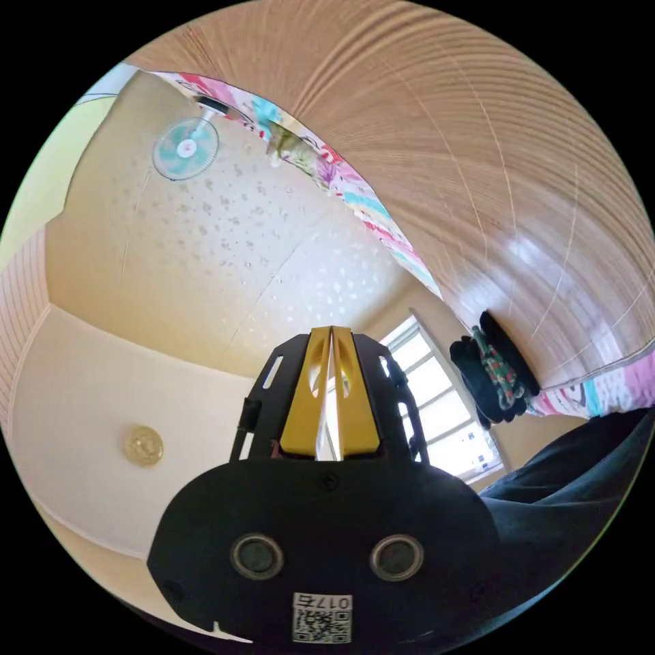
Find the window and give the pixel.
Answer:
(437, 402)

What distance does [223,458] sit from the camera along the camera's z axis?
125.9 cm

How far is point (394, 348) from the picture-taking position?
199.3cm

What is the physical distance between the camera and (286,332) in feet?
5.006
